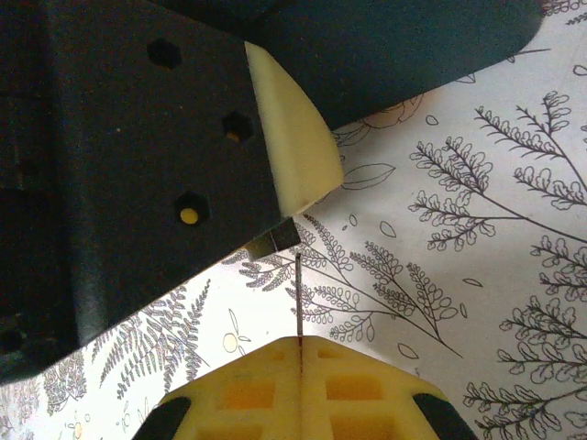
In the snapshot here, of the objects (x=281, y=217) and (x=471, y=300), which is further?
(x=471, y=300)

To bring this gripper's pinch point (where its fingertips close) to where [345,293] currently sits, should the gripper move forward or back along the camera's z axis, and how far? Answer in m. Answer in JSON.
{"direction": "forward", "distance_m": 0.027}

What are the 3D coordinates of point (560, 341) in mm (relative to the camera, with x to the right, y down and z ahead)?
(62, 29, 83)

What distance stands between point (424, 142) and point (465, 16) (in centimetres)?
3.7

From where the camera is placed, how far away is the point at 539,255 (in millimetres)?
88

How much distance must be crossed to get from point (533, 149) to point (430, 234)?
0.113ft

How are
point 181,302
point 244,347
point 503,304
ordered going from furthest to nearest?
1. point 181,302
2. point 244,347
3. point 503,304

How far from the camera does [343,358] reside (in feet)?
0.253

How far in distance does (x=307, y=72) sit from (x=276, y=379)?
0.251ft

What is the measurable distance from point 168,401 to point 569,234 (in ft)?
0.315

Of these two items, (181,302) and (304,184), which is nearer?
(304,184)

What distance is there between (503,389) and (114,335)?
0.654 ft

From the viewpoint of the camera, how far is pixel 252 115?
0.222 ft

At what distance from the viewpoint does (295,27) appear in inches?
3.18

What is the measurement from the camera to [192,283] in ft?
0.562

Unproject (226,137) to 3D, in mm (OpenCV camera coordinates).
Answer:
(-13, -15, 64)

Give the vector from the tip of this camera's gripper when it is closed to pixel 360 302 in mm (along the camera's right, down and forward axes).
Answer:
(20, -9, 23)

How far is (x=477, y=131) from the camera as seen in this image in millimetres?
103

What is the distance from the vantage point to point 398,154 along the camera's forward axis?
0.385 feet

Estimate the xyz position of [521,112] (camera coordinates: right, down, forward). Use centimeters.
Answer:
(6.2, -2.9, 9.7)

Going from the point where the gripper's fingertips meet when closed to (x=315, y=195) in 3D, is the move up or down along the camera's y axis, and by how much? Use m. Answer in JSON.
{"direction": "up", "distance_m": 0.041}

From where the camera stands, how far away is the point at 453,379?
9.5 centimetres

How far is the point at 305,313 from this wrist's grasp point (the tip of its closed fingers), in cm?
3.5

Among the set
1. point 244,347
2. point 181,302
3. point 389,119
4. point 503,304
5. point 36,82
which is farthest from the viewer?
point 181,302

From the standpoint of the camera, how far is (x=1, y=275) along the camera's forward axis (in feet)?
0.171

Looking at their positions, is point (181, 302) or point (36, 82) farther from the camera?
point (181, 302)

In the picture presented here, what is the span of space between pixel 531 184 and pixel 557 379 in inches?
1.86
